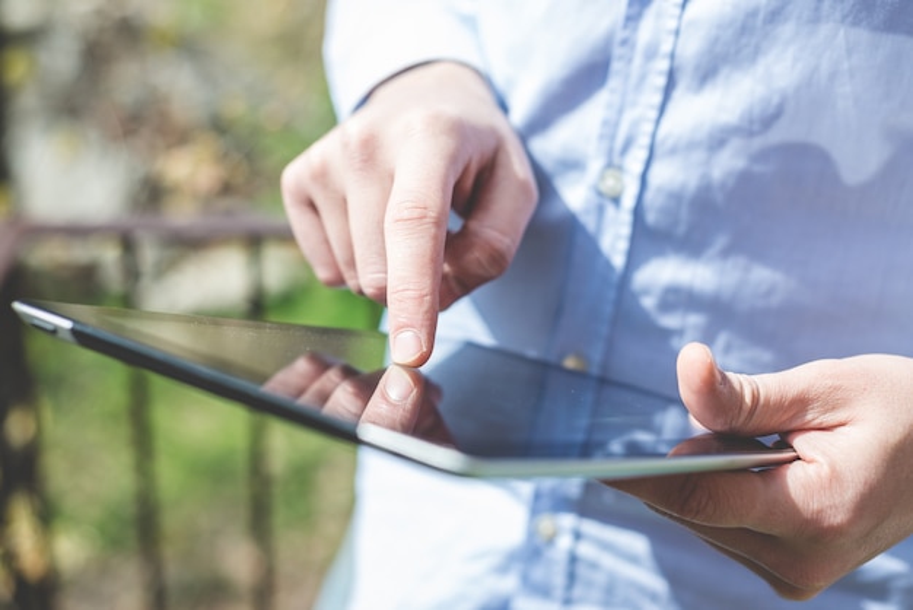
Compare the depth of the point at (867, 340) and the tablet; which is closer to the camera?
tablet
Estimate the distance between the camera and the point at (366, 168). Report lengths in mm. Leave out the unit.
472
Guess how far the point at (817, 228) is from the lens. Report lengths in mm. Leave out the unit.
482
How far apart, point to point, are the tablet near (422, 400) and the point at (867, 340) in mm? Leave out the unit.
182
